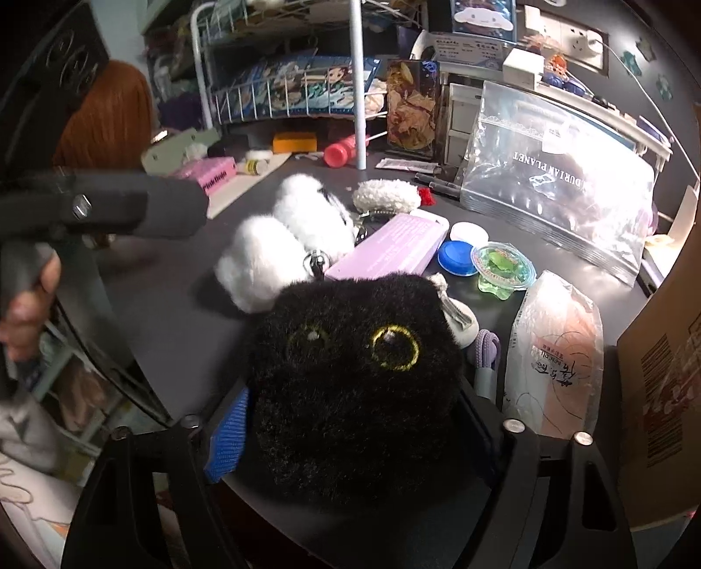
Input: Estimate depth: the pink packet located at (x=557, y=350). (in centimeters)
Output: Roughly 11.3cm
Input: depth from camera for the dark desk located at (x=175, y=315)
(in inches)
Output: Roughly 6.5in
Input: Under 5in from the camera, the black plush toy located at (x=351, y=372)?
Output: Yes
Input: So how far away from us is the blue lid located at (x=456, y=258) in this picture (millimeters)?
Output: Roughly 168mm
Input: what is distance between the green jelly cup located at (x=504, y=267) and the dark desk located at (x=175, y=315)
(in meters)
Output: Roughly 0.226m
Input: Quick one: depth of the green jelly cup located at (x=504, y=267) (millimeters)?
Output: Roughly 151mm
